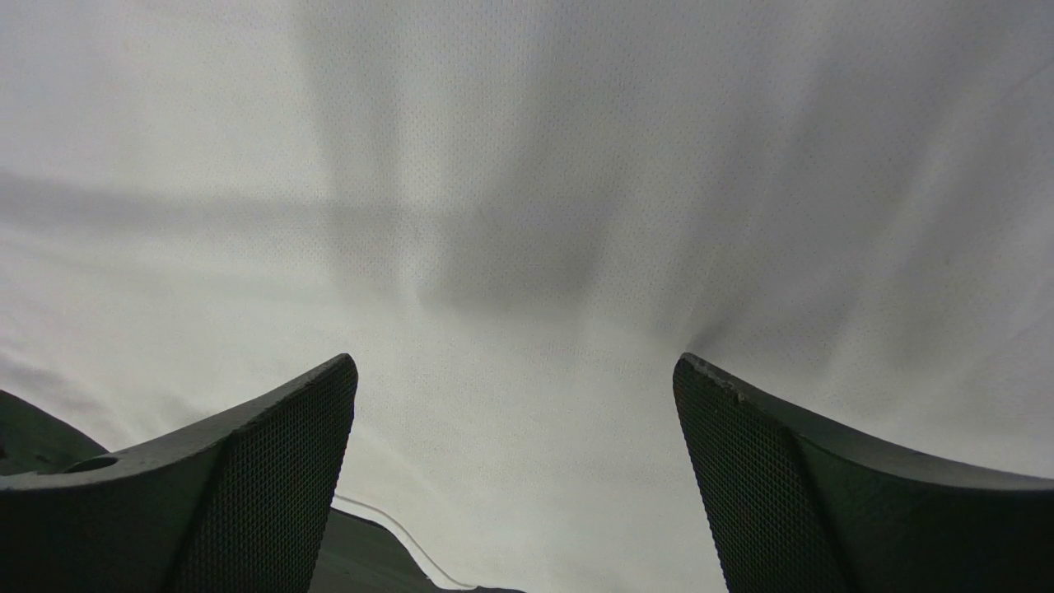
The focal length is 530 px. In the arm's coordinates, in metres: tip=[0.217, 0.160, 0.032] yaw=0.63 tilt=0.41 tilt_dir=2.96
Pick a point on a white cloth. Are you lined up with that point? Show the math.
White cloth: pixel (503, 196)
Going straight down, the gripper lands at: (539, 310)
Gap right in the picture: about -0.010 m
Gap up in the picture: about 0.037 m
Picture right, in the arm's axes = (cos(yaw), sin(yaw)) = (cos(0.63), sin(0.63)) = (0.808, 0.589)
Picture up, in the arm's axes = (-sin(yaw), cos(yaw)) = (-0.589, 0.808)
Move = gap right * picture right + gap up * picture up = -0.010 * (0.808, 0.589) + 0.037 * (-0.589, 0.808) = (-0.030, 0.024) m
New position = tip + move = (0.217, 0.160) + (-0.030, 0.024) = (0.187, 0.184) m
Distance to move = sqrt((-0.030)^2 + 0.024^2) = 0.038 m
Lined up (within 0.02 m)? 0.038 >= 0.02, so no
